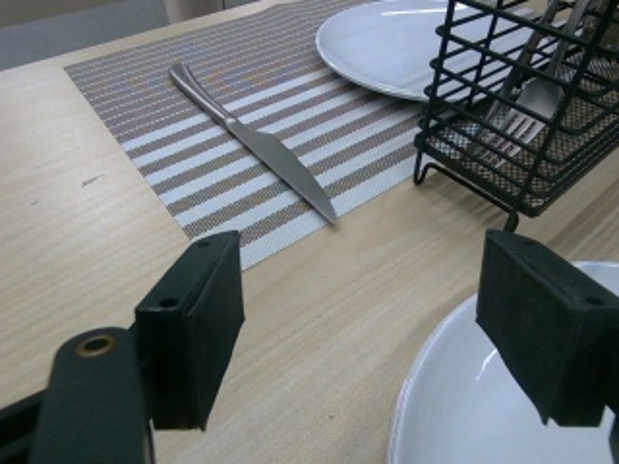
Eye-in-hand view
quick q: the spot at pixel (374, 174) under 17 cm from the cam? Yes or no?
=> no
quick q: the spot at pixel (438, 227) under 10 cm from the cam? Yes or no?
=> no
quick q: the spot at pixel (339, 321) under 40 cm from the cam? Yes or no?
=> yes
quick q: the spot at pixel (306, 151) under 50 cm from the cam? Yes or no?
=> yes
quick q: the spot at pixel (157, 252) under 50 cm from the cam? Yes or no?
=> yes
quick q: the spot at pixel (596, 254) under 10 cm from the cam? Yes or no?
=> no
